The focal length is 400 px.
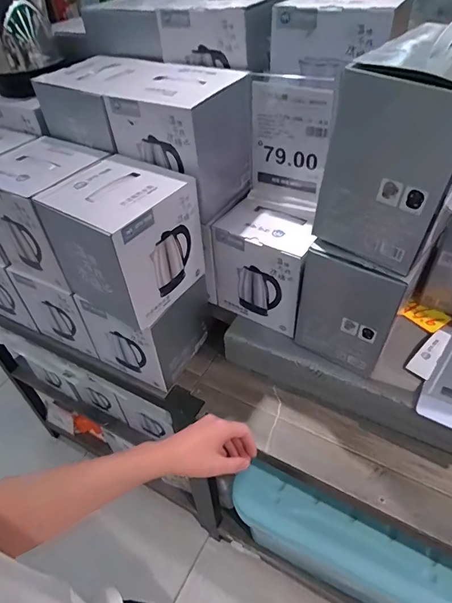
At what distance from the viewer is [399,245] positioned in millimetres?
530

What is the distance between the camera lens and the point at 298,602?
120.9 centimetres

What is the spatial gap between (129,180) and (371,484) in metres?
0.651

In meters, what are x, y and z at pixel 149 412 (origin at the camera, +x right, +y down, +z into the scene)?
(-0.208, 0.299, 1.068)

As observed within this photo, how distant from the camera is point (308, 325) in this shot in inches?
28.93

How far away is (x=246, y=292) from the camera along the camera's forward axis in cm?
77.3

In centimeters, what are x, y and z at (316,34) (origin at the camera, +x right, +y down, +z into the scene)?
(14.2, -42.2, 62.5)

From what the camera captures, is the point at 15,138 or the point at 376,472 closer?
the point at 376,472

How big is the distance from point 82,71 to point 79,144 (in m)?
0.150

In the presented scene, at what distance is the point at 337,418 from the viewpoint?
0.775 m

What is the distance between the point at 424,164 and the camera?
45.8cm

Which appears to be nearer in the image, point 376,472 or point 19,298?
point 376,472

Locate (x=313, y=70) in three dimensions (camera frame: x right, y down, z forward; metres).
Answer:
(0.144, -0.383, 0.656)

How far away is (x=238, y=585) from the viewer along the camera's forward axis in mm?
1265

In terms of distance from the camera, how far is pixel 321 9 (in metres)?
0.607

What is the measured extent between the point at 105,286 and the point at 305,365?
0.391 metres

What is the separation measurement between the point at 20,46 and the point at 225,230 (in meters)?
0.648

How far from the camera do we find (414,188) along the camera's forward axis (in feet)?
1.568

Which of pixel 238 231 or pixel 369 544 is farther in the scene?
pixel 369 544

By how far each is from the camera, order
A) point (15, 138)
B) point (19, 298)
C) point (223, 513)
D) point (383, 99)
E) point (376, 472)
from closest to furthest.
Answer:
point (383, 99)
point (376, 472)
point (15, 138)
point (19, 298)
point (223, 513)

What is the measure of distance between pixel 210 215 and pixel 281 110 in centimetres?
21.3

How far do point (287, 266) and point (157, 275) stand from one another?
21.9cm

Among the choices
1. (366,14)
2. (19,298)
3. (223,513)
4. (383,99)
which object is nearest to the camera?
(383,99)
